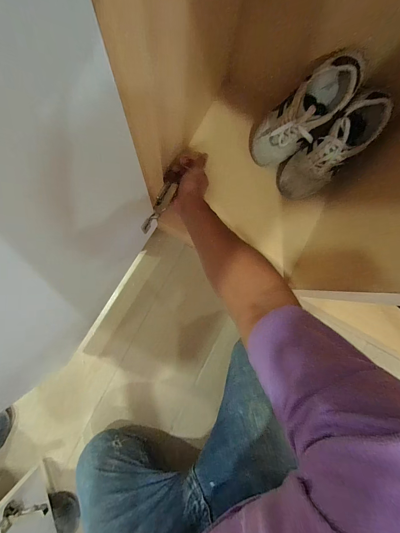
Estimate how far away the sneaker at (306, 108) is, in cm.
51.1
